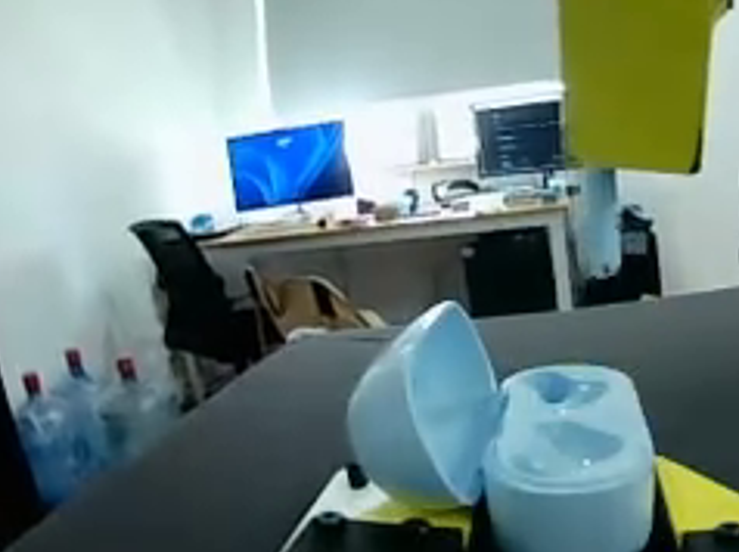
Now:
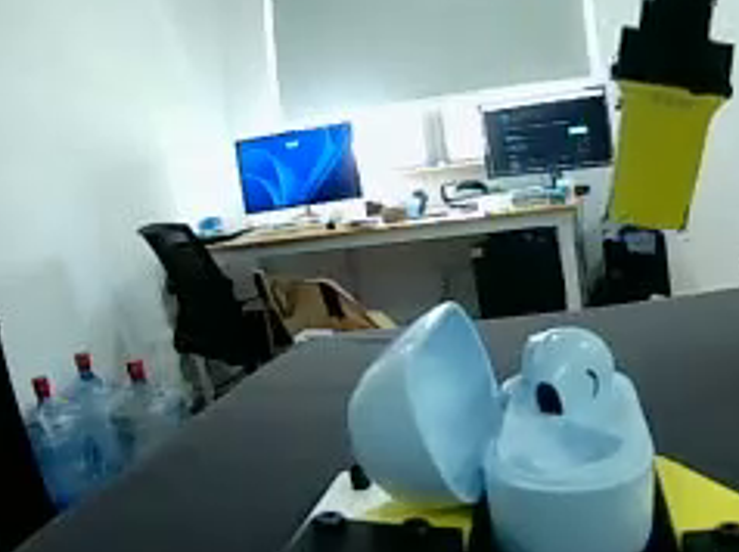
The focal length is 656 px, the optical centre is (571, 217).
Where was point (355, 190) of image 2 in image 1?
[346, 188]
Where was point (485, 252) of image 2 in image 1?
[476, 252]
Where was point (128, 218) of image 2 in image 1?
[120, 215]
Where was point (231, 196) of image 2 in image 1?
[222, 194]
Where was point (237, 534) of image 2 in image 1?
[234, 533]
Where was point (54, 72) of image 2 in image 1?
[46, 68]
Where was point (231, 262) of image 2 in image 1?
[222, 259]
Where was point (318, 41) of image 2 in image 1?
[310, 40]
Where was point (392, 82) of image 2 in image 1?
[384, 81]
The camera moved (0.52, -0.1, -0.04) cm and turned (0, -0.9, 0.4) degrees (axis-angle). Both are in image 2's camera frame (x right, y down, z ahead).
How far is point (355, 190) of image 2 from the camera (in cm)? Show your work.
Match in image 1: (346, 188)
Lens distortion: too large to triangulate
Depth ~ 259.9 cm
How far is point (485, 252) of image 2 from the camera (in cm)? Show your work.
Match in image 1: (476, 252)
Lens distortion: small
Without the rotation = (476, 252) rotated by (0, 0.9, -0.4) degrees = (487, 253)
Parallax in x = 487 - 485 = 2 px, too small to triangulate
Depth ~ 227.9 cm
